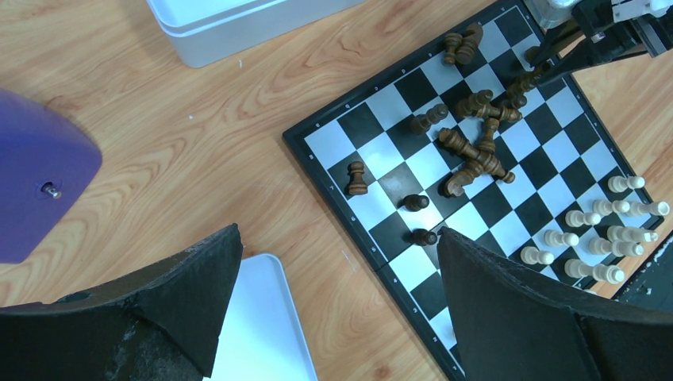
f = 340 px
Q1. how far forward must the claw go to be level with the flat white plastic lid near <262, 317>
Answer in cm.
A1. 1.9 cm

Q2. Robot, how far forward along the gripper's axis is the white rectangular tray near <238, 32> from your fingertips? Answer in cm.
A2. 19.1 cm

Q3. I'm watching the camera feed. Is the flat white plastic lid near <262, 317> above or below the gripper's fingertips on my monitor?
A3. below

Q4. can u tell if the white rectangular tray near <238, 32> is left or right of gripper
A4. left

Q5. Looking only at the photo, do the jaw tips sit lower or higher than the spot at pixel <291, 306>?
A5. higher

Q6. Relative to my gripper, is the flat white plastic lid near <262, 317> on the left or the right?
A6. left

